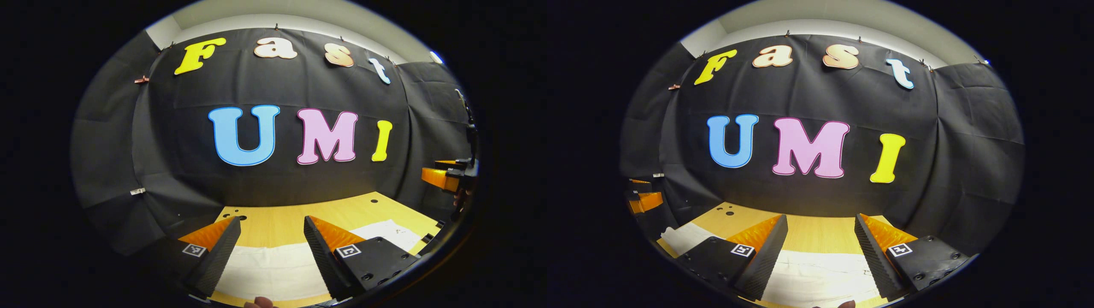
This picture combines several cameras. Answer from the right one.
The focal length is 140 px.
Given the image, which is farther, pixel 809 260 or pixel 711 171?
pixel 711 171

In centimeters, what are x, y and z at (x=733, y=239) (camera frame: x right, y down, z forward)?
(-7.3, 7.7, 7.6)

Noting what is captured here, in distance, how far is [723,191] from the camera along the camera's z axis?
2.215ft

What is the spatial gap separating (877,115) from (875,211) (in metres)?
0.665

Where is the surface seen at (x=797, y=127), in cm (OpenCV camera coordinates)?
(-10.7, -15.5, 61.2)

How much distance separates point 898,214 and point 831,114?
2.798ft

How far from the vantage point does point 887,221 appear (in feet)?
2.432

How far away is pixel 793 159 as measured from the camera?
0.648m

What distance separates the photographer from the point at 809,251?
43.7 cm

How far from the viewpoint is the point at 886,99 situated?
2.066 feet

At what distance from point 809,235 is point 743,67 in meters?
1.079

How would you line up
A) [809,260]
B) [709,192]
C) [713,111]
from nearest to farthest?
[809,260] → [713,111] → [709,192]

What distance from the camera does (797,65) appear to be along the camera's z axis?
0.552 metres

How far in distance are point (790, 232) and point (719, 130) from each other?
2.329ft

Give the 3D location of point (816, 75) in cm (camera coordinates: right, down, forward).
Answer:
(-2.4, -47.0, 57.5)

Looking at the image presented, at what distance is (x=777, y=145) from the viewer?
2.078 ft

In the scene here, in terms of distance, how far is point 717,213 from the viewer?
0.591 metres

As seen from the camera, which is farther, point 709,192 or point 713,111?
point 709,192

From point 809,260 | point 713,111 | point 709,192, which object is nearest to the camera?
point 809,260

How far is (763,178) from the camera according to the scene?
66.5 centimetres

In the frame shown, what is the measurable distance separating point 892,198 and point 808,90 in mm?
856

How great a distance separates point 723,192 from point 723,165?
0.223 m
